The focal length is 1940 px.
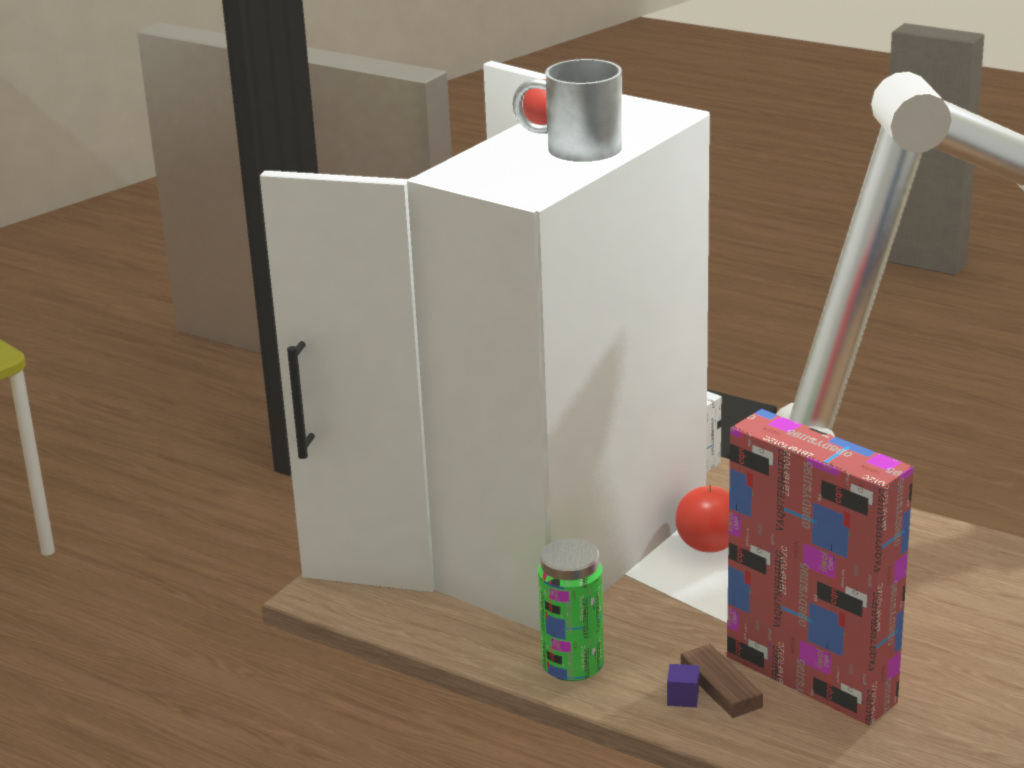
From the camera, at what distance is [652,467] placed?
224.0 centimetres

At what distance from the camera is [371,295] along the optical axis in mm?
2065

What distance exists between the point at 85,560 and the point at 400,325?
2172 millimetres

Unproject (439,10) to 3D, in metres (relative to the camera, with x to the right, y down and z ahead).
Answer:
(-0.246, -1.268, 6.571)

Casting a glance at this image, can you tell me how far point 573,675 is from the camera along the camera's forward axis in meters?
2.064

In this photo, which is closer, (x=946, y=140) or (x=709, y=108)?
(x=946, y=140)

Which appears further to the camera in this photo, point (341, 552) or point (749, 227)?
point (749, 227)

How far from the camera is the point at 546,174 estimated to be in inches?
78.83

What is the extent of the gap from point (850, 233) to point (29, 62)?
3.911 meters

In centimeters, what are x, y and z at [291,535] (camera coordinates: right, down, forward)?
(-46.8, 32.2, 411.2)

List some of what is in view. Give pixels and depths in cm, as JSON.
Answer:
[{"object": "cube", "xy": [683, 685], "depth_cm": 201.5}, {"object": "box", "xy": [817, 563], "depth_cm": 195.3}]

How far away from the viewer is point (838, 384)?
222.8cm

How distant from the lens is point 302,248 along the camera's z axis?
2.060m

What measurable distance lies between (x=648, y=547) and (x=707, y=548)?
7.1cm

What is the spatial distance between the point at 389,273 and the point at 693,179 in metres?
0.363

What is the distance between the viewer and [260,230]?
13.301ft

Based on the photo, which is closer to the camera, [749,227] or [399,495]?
[399,495]

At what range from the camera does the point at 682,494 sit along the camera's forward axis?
7.606 feet
